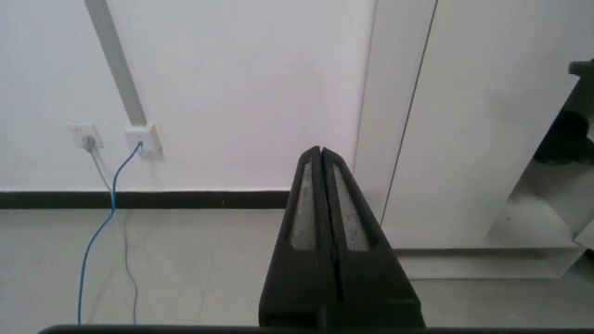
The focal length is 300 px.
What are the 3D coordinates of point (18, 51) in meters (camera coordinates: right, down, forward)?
(-0.464, -0.201, 0.506)

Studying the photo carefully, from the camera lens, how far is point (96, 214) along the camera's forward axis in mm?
691

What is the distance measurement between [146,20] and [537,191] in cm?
79.4

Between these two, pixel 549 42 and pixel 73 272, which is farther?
pixel 73 272

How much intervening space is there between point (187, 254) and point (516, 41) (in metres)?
0.631

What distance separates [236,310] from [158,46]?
47.9cm

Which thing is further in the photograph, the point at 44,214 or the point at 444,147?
the point at 44,214

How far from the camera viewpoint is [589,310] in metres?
0.569

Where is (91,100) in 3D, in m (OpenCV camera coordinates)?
(-0.374, -0.130, 0.555)

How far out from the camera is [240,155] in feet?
2.063

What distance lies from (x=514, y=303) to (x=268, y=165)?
55.1 cm

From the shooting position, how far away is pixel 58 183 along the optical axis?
0.661 meters

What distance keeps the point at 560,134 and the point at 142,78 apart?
0.722m

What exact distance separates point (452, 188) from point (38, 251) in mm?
800

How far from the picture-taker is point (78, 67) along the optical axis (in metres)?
0.521

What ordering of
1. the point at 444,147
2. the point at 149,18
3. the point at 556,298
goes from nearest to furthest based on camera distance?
the point at 444,147
the point at 149,18
the point at 556,298

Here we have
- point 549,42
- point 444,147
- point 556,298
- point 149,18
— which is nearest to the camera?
point 549,42

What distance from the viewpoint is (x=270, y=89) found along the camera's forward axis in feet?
1.813

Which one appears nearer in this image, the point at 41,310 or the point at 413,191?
the point at 413,191

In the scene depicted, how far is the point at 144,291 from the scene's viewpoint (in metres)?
0.569

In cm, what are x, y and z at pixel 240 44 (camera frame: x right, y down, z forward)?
(-9.1, -21.3, 50.8)

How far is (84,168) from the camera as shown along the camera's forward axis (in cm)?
63.8

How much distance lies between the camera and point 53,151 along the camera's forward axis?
61.5cm
